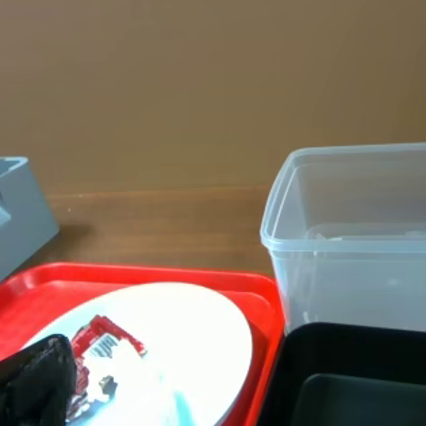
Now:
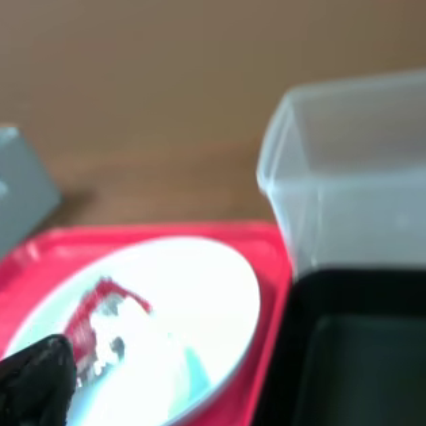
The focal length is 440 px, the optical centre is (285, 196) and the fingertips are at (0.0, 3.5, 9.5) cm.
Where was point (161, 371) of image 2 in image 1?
[151, 414]
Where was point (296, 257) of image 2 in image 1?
[290, 312]
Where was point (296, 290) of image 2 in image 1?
[288, 341]
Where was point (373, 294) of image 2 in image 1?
[362, 353]
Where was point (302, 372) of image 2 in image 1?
out of view
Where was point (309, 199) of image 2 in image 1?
[305, 258]
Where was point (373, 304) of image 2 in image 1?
[362, 363]
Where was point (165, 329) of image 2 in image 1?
[157, 372]
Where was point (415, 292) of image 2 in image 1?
[402, 355]
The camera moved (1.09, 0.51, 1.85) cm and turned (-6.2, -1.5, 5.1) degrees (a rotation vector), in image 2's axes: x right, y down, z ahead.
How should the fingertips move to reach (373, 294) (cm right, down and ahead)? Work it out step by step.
Match in image 1: (362, 353)
Lens distortion: small, but there's too little parallax to triangulate reliably
Estimated depth ≈ 29.8 cm
Right of the camera = (x - centre x) × depth / focal length = (373 - 285) × 29.8 / 440 = 6.0 cm
Down from the camera = (y - centre y) × depth / focal length = (294 - 196) × 29.8 / 440 = 6.6 cm
Offset = (right, down, depth) - fingertips = (6.0, 6.6, 29.8) - (0.0, 3.5, 9.5) = (6.0, 3.1, 20.3) cm
If I closed now, would that point be between the fingertips? no
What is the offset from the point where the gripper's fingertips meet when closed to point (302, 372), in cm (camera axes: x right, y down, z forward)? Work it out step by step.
Match in image 1: out of view, so can't triangulate
Estimated depth ≈ 27.4 cm
Right of the camera = (x - centre x) × depth / focal length = (302 - 285) × 27.4 / 440 = 1.1 cm
Down from the camera = (y - centre y) × depth / focal length = (372 - 196) × 27.4 / 440 = 11.0 cm
Offset = (right, down, depth) - fingertips = (1.1, 11.0, 27.4) - (0.0, 3.5, 9.5) = (1.1, 7.5, 17.9) cm
If I closed now, would that point be between the fingertips? no
